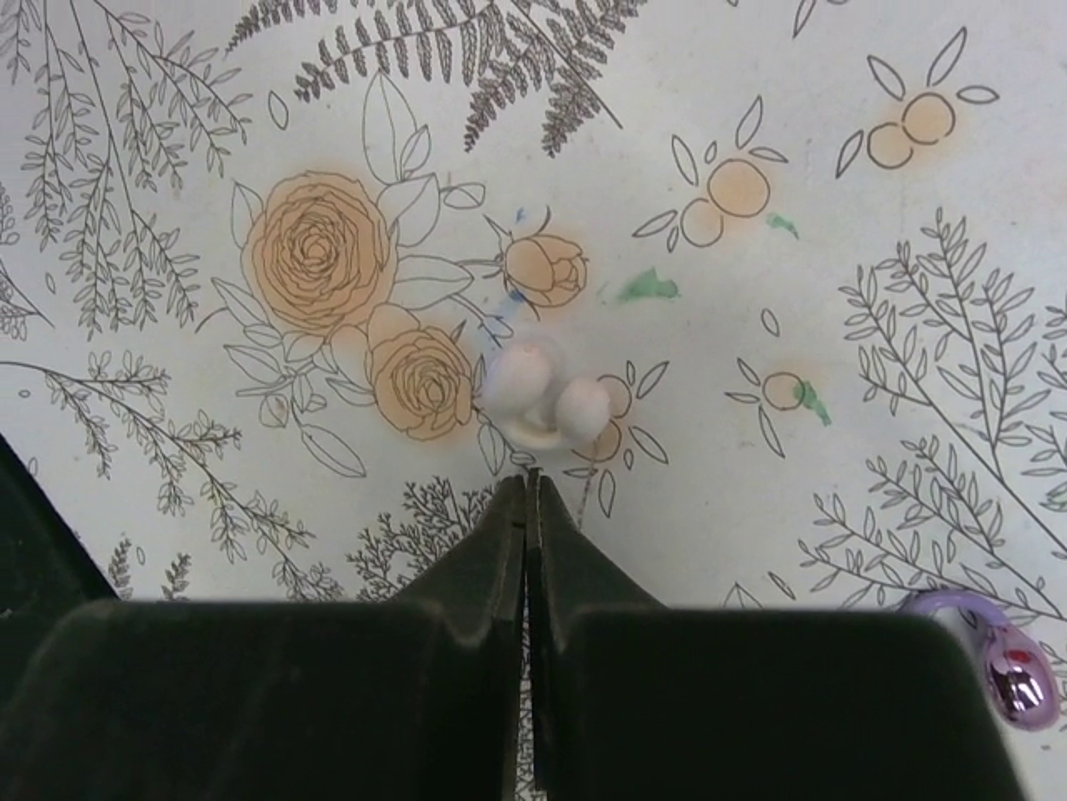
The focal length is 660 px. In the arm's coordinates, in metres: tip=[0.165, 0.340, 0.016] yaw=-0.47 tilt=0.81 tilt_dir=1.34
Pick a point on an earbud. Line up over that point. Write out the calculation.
Earbud: at (542, 413)
Spot straight below the gripper: (532, 488)
Offset right in the picture ≈ 0.003 m
Offset up in the picture ≈ 0.018 m
Picture right, in the arm's axes = (cos(yaw), sin(yaw)) = (cos(-0.47), sin(-0.47)) = (0.892, -0.453)
Picture up, in the arm's axes = (-sin(yaw), cos(yaw)) = (0.453, 0.892)
Move = offset right × picture right + offset up × picture up = 0.003 × (0.892, -0.453) + 0.018 × (0.453, 0.892) = (0.011, 0.015) m
Goal = tip + move = (0.165, 0.340) + (0.011, 0.015) = (0.176, 0.355) m
Length of the move = √(0.011² + 0.015²) = 0.019 m
Lined up before moving (within 0.02 m)? 0.019 < 0.02, so yes
